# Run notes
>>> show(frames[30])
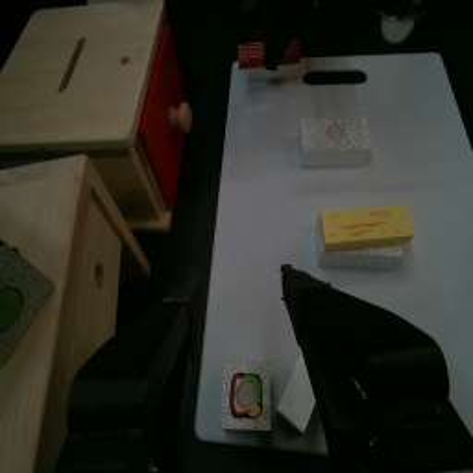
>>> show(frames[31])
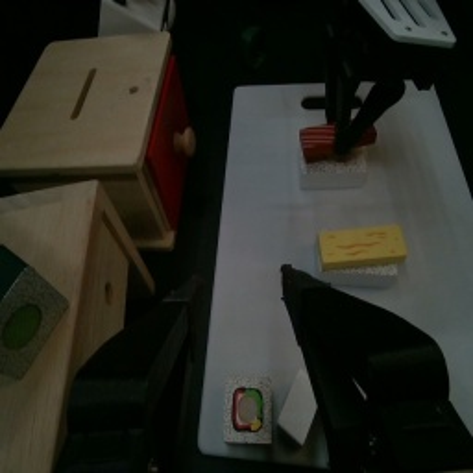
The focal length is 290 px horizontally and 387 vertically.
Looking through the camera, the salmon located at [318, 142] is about 0.294 m away.
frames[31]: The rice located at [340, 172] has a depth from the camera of 0.299 m.
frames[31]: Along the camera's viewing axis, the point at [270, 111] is 0.371 m out.
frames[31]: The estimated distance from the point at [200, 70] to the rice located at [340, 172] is 0.244 m.
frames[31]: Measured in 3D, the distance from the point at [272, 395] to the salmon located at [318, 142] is 0.187 m.
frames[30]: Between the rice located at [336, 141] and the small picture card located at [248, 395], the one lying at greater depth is the rice.
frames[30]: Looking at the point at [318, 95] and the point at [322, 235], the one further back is the point at [318, 95].
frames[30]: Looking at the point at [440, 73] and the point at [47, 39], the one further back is the point at [440, 73].
